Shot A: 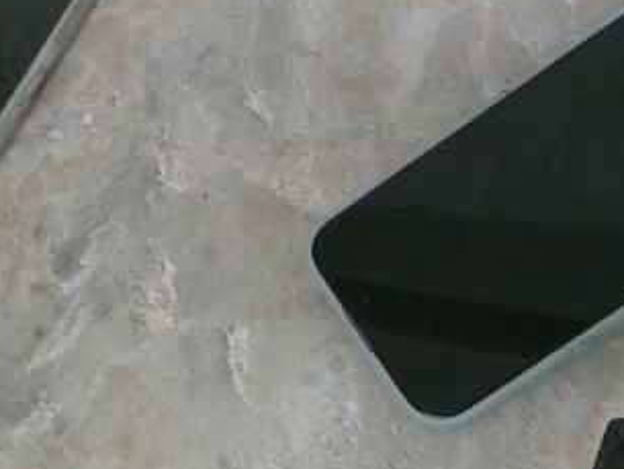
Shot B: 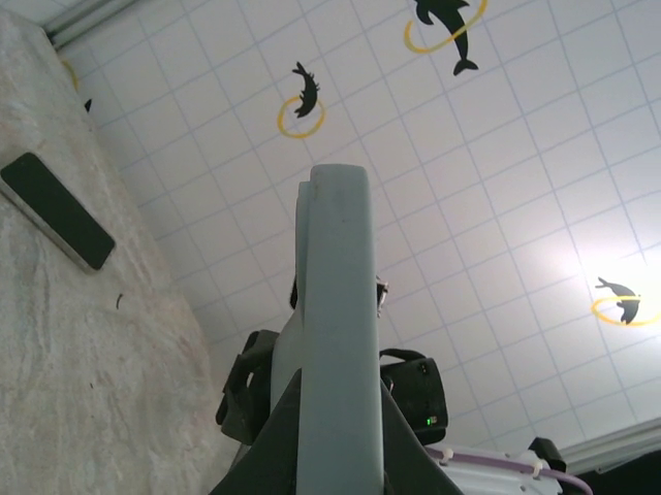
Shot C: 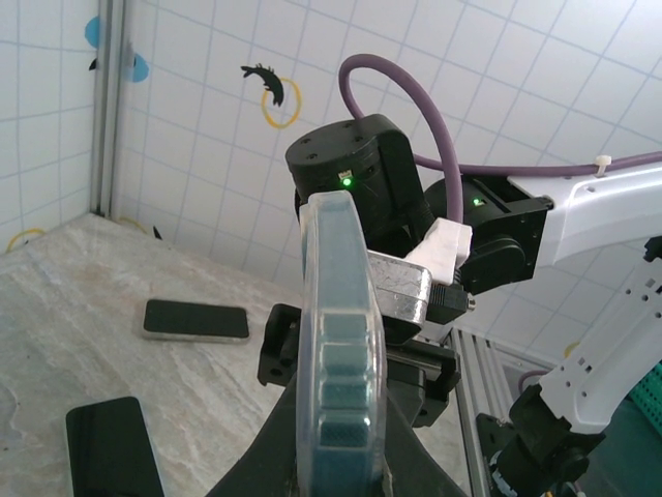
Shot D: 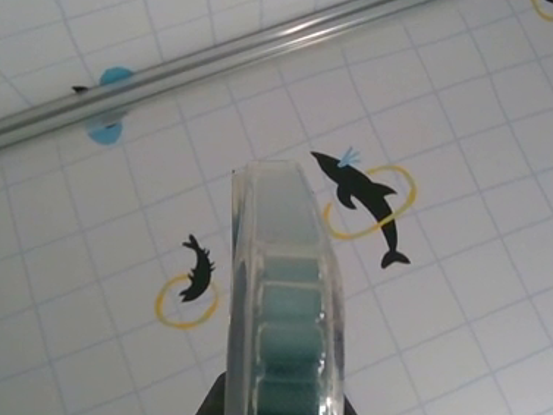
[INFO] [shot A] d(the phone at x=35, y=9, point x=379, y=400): 220 millimeters
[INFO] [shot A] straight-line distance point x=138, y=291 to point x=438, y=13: 144 millimeters
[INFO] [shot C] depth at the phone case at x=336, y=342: 60 millimeters
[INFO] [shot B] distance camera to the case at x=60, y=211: 466 millimeters
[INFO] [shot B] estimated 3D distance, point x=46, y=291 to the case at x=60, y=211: 102 millimeters
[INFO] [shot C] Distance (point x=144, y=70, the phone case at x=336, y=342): 769 millimeters
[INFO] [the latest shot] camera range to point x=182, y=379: 697 millimeters
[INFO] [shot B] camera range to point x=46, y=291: 417 millimeters
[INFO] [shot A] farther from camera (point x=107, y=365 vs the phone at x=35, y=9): The phone at x=35, y=9
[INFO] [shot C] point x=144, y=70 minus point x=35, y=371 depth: 235 millimeters
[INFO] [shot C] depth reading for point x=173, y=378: 498 millimeters
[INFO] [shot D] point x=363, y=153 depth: 778 millimeters
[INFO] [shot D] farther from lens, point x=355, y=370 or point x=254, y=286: Point x=355, y=370
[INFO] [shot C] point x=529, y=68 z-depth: 602 millimeters
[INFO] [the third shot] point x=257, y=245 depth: 797 millimeters
